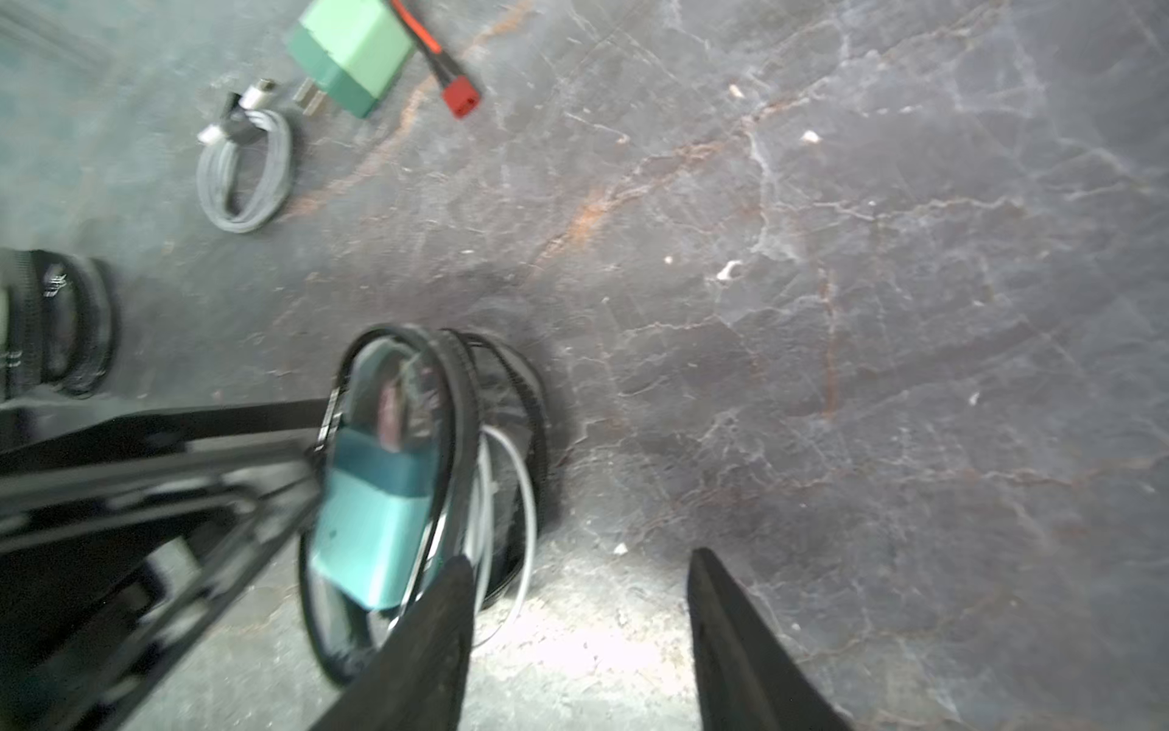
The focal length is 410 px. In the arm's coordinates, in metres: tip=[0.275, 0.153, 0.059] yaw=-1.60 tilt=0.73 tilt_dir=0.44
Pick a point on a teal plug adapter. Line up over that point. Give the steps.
Teal plug adapter: at (374, 519)
Going straight down, the gripper lands at: (630, 537)
Gap right in the image ~ -0.058 m
Gap up in the image ~ 0.010 m
Image right, in the arm's axes = (cos(yaw), sin(yaw)) = (cos(-1.60), sin(-1.60)) = (-0.029, -1.000)
Image up, in the arm's axes = (-sin(yaw), cos(yaw)) = (1.000, -0.029)
Move = gap right * image right + gap up * image up = -0.058 * (-0.029, -1.000) + 0.010 * (1.000, -0.029) = (0.012, 0.058) m
New position = tip + move = (0.275, 0.153) + (0.012, 0.058) = (0.287, 0.211) m
Distance to move = sqrt(0.012**2 + 0.058**2) = 0.059 m
Lined up before the move (within 0.02 m)? 0.059 >= 0.02, so no
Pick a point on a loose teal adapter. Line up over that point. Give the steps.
Loose teal adapter: at (351, 53)
Going straight down, the gripper lands at: (630, 537)
Gap right in the image ~ -0.118 m
Gap up in the image ~ 0.189 m
Image right, in the arm's axes = (cos(yaw), sin(yaw)) = (cos(-1.60), sin(-1.60)) = (-0.029, -1.000)
Image up, in the arm's axes = (-sin(yaw), cos(yaw)) = (1.000, -0.029)
Move = gap right * image right + gap up * image up = -0.118 * (-0.029, -1.000) + 0.189 * (1.000, -0.029) = (0.192, 0.113) m
New position = tip + move = (0.275, 0.153) + (0.192, 0.113) = (0.467, 0.266) m
Distance to move = sqrt(0.192**2 + 0.113**2) = 0.223 m
Lined up before the move (within 0.02 m)? 0.223 >= 0.02, so no
